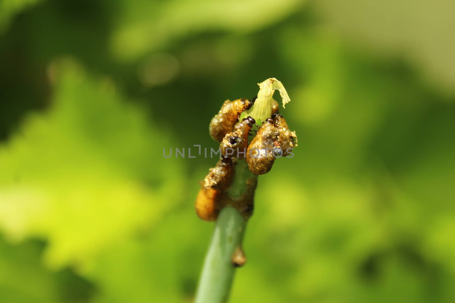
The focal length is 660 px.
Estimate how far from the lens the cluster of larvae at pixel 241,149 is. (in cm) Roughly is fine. roughly 9 centimeters
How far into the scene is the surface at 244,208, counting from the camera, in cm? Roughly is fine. roughly 9 centimeters
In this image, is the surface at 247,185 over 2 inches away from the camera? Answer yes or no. yes
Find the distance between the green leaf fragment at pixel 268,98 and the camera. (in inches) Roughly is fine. roughly 3 inches
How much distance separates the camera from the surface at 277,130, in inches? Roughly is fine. roughly 3 inches
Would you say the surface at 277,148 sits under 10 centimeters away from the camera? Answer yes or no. yes
